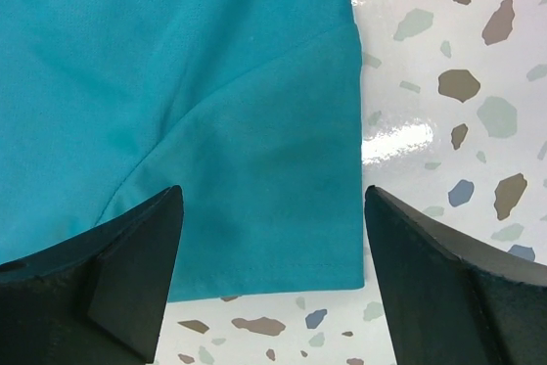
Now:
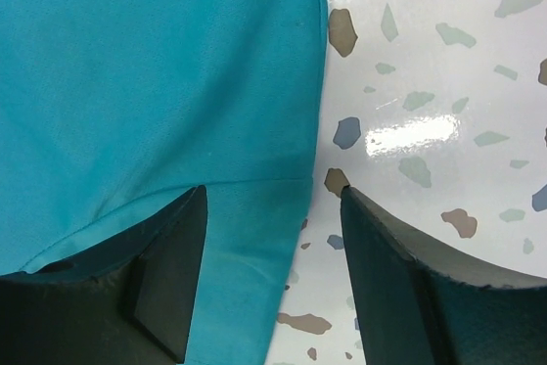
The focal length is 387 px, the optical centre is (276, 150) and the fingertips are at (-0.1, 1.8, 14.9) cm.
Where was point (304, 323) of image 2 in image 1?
[260, 326]
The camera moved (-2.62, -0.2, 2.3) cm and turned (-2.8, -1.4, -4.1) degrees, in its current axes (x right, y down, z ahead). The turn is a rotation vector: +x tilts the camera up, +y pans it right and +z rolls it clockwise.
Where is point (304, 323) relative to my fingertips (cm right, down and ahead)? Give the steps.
In image 1: (260, 326)
Lens distortion: small
Corrected for the turn = (260, 326) rotated by (2.8, 1.4, 4.1) degrees = (258, 302)
Parallax in x = 258 − 304 = -46 px
Pixels from centre = 258 − 276 = -18 px
Depth = (focal length × move right − pixels from centre × move ahead) ÷ parallax = (387 × (-2.62) − (-18) × 2.3) ÷ (-46) = (-1013.94 − (-41.4)) ÷ (-46) = -972.54 ÷ (-46) = 21.1 cm
Right of the camera = (x − centre x) × depth ÷ focal length = (304 − 276) × 21.1 ÷ 387 = 1.5 cm
Down from the camera = (y − centre y) × depth ÷ focal length = (323 − 150) × 21.1 ÷ 387 = 9.4 cm
From the fingertips = (right, down, depth) − fingertips = (1.5, 9.4, 21.1) − (-0.1, 1.8, 14.9) = (1.6, 7.6, 6.2) cm
Between the fingers? no
